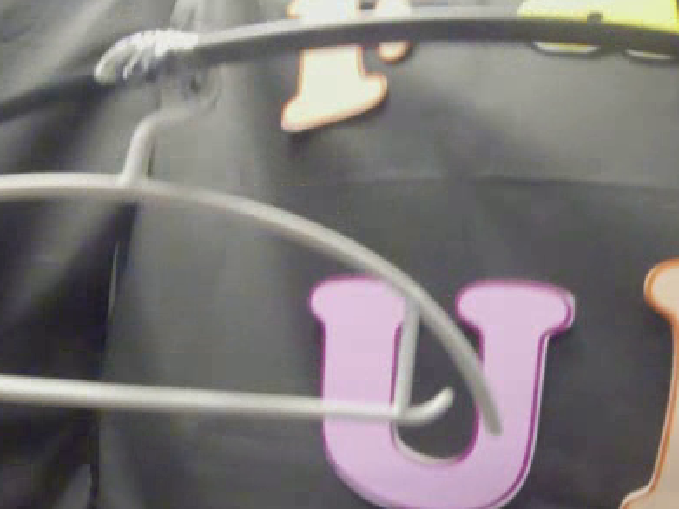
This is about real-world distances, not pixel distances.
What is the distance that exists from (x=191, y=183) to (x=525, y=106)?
1.606 feet

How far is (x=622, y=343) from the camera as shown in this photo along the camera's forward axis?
48.5 centimetres

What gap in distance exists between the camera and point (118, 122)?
815 millimetres

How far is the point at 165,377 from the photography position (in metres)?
0.70

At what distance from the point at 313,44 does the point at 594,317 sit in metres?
0.42

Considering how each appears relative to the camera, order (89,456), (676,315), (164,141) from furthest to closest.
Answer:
(164,141) > (89,456) > (676,315)

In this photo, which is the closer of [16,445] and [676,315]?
[676,315]

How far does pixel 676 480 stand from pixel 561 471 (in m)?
0.12

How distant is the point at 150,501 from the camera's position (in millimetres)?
638

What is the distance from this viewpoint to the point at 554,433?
0.49 metres

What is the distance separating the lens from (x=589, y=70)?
0.60 meters

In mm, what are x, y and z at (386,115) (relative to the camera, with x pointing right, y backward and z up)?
(59, -711, 211)

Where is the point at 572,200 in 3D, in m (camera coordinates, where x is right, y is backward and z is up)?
(0.242, -0.555, 0.077)

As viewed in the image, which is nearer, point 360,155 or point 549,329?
point 549,329

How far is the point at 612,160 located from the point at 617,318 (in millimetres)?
198

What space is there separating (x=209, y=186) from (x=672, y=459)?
721 mm

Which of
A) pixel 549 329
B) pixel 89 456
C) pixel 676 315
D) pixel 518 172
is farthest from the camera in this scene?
pixel 89 456

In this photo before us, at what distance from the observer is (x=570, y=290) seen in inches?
20.77

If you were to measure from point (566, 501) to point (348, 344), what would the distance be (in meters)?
0.32

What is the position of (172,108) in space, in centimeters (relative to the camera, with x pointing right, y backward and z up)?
(-7.5, -24.5, 8.1)

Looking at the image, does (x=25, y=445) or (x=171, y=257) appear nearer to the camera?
(x=25, y=445)

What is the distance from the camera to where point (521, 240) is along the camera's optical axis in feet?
1.87

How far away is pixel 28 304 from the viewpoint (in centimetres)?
64.6
